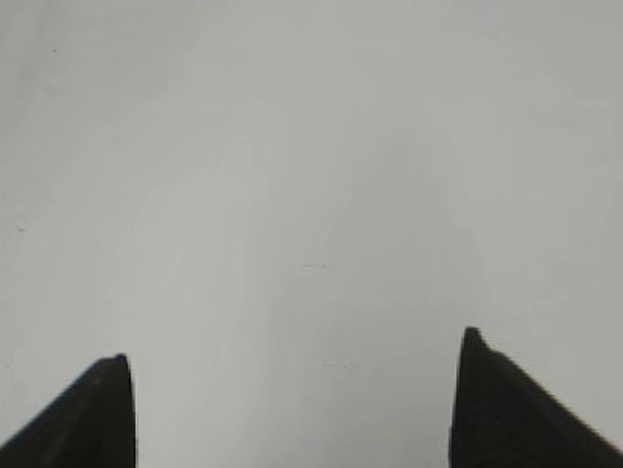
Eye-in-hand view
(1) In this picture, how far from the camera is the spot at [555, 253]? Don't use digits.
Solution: Sixteen inches
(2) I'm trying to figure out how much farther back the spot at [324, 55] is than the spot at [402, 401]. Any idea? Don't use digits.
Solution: Five inches
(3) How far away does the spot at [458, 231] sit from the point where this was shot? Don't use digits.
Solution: Sixteen inches
